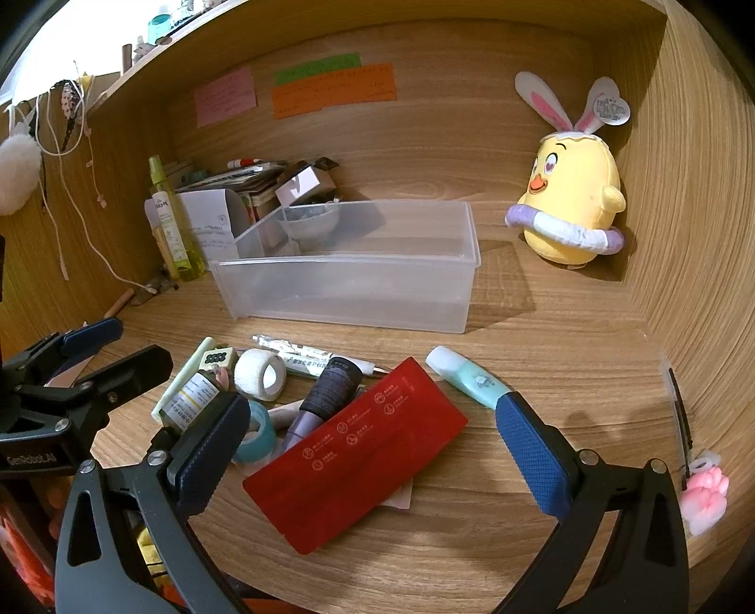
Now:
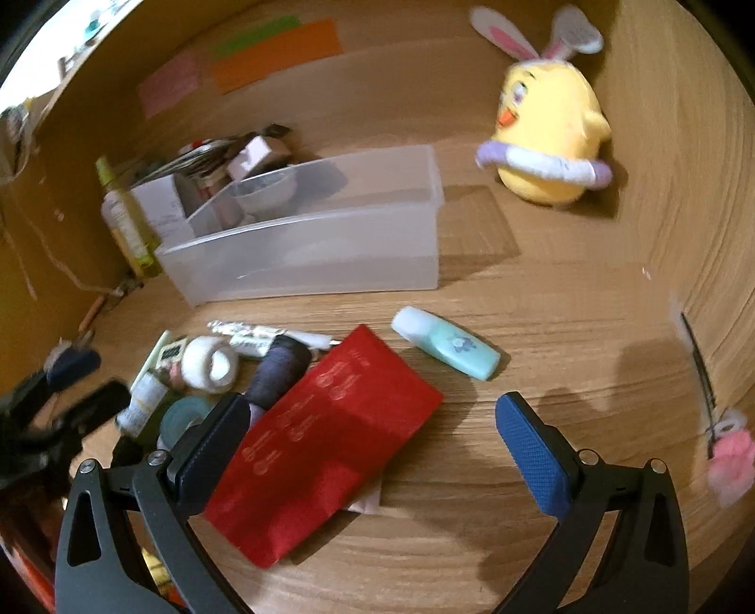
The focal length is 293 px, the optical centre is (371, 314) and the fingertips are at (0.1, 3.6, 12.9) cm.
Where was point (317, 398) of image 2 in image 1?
[372, 413]
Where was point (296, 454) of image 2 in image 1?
[347, 457]
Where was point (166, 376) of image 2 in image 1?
[213, 378]
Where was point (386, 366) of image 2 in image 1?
[428, 392]
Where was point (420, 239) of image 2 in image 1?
[454, 289]
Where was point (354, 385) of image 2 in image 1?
[402, 405]
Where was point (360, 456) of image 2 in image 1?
[399, 463]
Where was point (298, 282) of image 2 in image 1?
[338, 312]
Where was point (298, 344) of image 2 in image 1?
[354, 367]
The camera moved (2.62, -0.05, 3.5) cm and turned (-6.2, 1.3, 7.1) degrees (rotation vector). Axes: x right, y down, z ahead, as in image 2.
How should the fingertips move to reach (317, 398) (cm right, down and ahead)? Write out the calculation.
In image 1: (372, 413)
Lens distortion: small
Without the rotation = (372, 413) rotated by (6.2, -1.3, -7.1) degrees = (375, 378)
Parallax in x = 375 - 317 = 58 px
Pixels from centre = 375 - 371 = 4 px
Depth = (focal length * move right - pixels from centre * move ahead) / parallax = (293 * 2.62 - 4 * 3.5) / 58 = (767.66 - 14) / 58 = 753.66 / 58 = 13.0 cm
Right of the camera ~ -2.5 cm
Down from the camera ~ 3.9 cm
Offset = (right, down, depth) - fingertips = (-2.5, 3.9, 13.0) - (0.1, 3.6, 12.9) = (-2.6, 0.3, 0.1) cm
Is that point where the fingertips would close? maybe
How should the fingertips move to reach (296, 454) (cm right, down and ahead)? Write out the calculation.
In image 1: (347, 457)
Lens distortion: too large to triangulate
Estimated depth ~ 11.3 cm
Right of the camera ~ -3.3 cm
Down from the camera ~ 6.0 cm
Offset = (right, down, depth) - fingertips = (-3.3, 6.0, 11.3) - (0.1, 3.6, 12.9) = (-3.4, 2.4, -1.6) cm
Is that point where the fingertips would close? no
